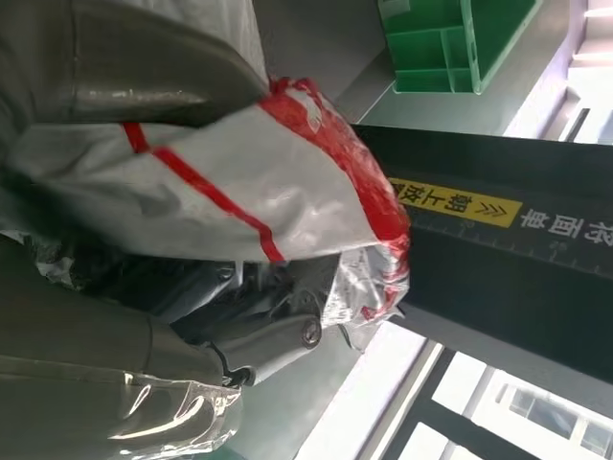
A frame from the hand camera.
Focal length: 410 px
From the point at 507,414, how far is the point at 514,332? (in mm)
1740 millimeters.
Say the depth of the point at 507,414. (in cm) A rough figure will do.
167 centimeters.
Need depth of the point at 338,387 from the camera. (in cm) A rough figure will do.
53 centimeters.
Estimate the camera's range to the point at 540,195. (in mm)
285 millimeters.
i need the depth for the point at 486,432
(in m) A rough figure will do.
1.60 meters.
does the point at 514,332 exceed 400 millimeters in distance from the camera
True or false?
False.
